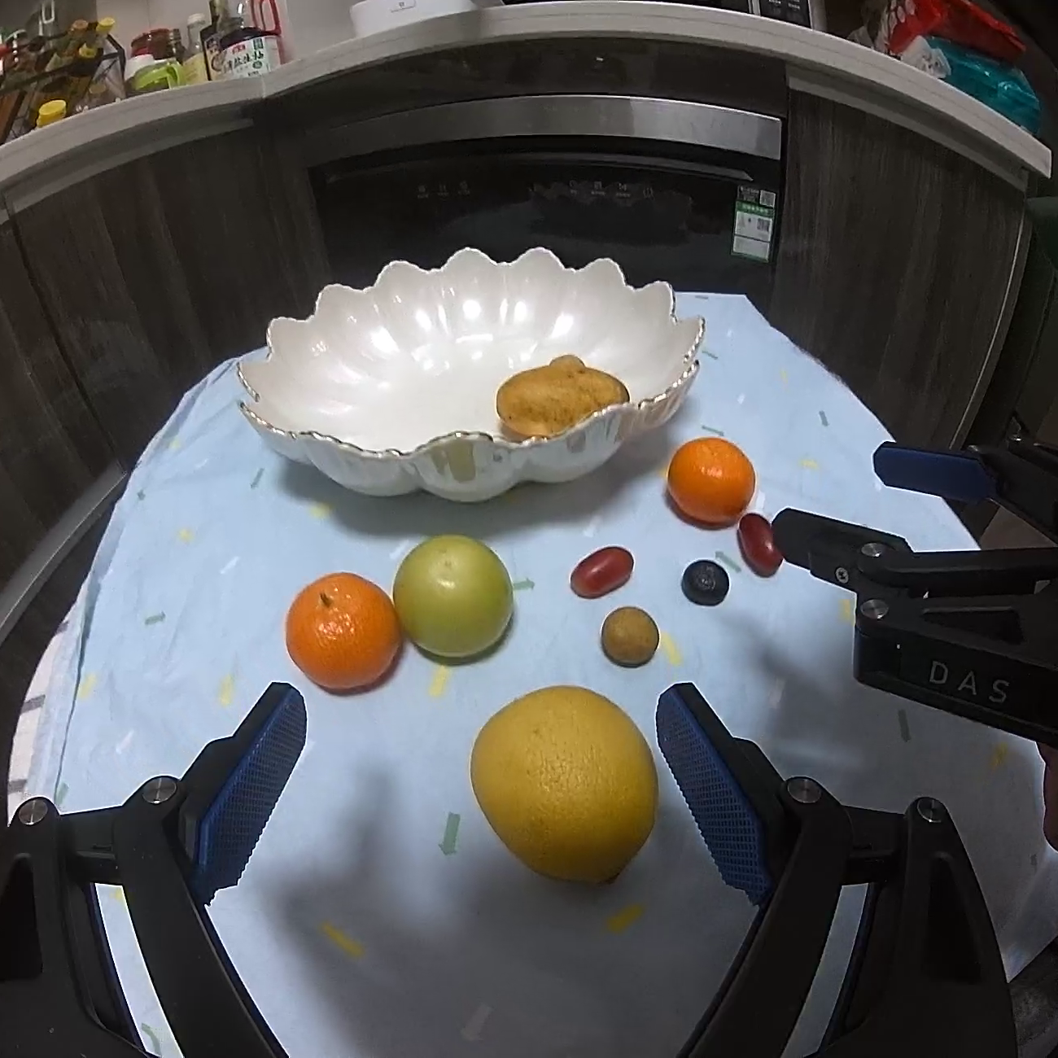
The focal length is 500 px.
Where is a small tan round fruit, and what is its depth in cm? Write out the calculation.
Pixel: (629, 637)
Endpoints: (630, 607), (630, 666)
Span in pixels = 666 - 607 = 59 px
Actual span: about 2.3 cm
Distance from the camera = focal length * actual span / span in pixels = 500 * 2.3 / 59 = 19.5 cm
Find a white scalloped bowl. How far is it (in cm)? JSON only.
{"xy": [375, 391], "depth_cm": 34.0}
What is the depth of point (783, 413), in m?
0.29
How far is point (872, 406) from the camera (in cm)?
46.5
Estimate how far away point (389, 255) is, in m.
0.58
